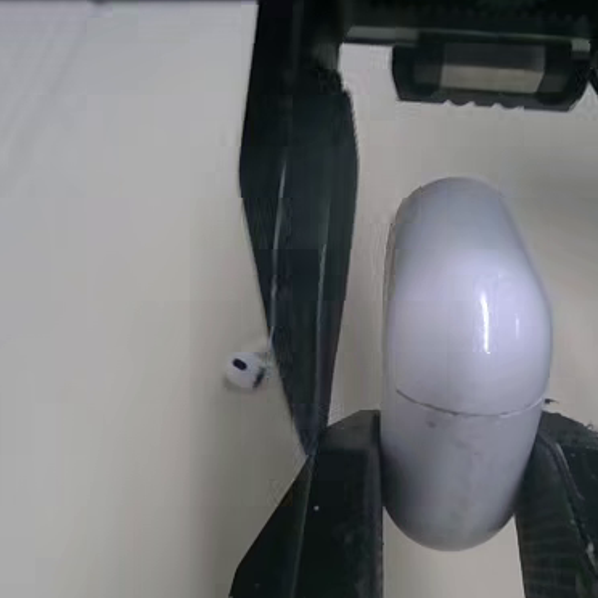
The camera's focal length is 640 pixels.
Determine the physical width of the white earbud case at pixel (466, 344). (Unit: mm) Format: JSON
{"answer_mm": 20}
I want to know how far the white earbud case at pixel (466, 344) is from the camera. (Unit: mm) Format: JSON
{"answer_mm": 70}
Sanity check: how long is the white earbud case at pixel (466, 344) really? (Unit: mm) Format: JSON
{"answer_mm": 49}
